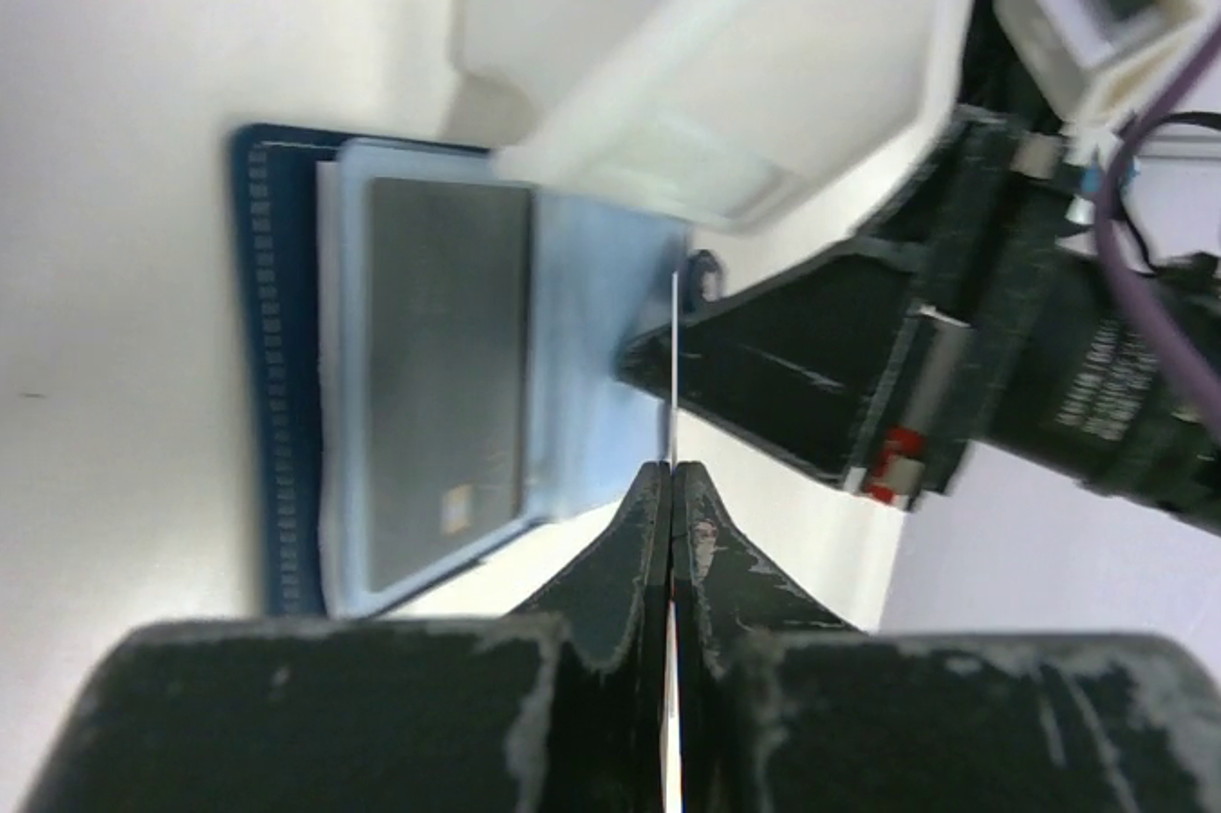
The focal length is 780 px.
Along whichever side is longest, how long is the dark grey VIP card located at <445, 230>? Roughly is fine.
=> 0.09 m or so.
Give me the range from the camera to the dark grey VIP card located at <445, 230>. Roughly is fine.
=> The dark grey VIP card located at <445, 230> sits about 0.17 m away.
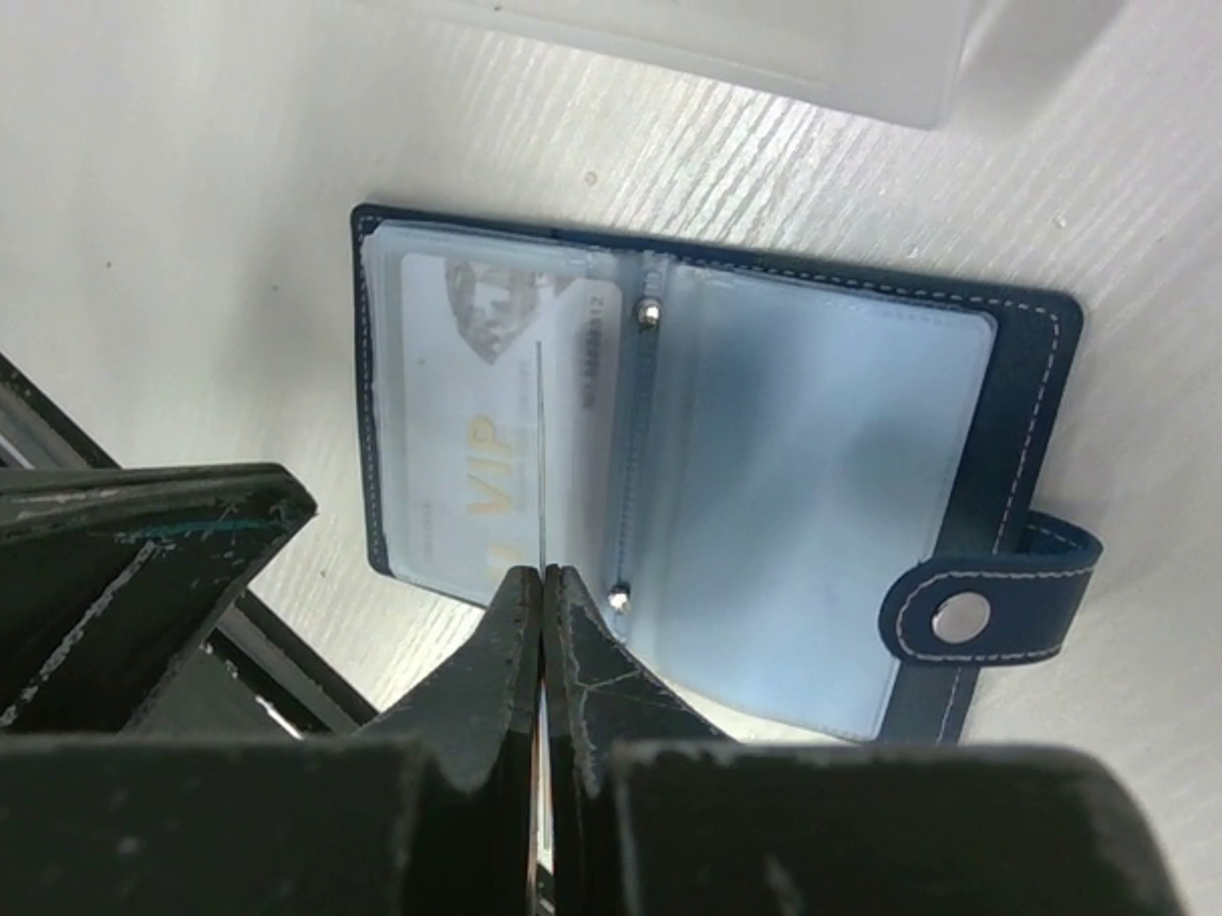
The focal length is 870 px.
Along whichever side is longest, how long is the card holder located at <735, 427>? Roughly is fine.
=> 0.17 m or so.
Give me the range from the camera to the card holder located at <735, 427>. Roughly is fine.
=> The card holder located at <735, 427> sits about 0.18 m away.
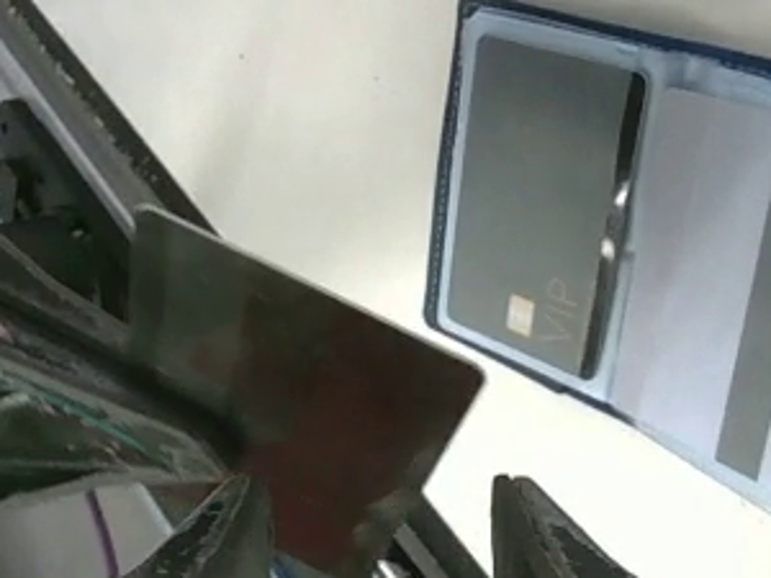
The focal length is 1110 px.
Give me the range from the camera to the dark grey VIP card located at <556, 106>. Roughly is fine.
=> The dark grey VIP card located at <556, 106> sits about 0.29 m away.
